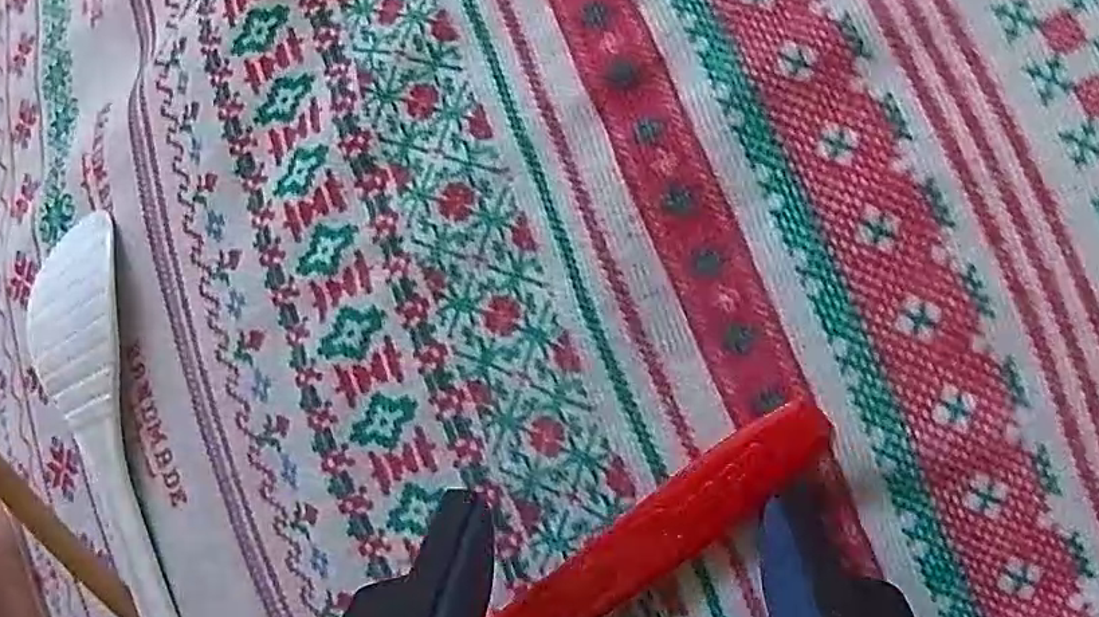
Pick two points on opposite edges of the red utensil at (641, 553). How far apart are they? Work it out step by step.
Physical size ≈ 1.3 cm
Opposite edges: (616, 519), (664, 583)
Size in pixels = sqrt((664 - 616)^2 + (583 - 519)^2) = 80 px
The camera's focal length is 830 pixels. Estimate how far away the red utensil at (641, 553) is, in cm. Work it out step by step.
Depth = focal length * physical size / size in pixels = 830 * 1.3 / 80 = 13.5 cm
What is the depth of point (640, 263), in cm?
13.2
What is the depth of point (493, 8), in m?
0.143
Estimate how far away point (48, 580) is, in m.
0.190
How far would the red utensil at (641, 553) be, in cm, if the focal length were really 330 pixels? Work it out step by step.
Depth = focal length * physical size / size in pixels = 330 * 1.3 / 80 = 5.4 cm
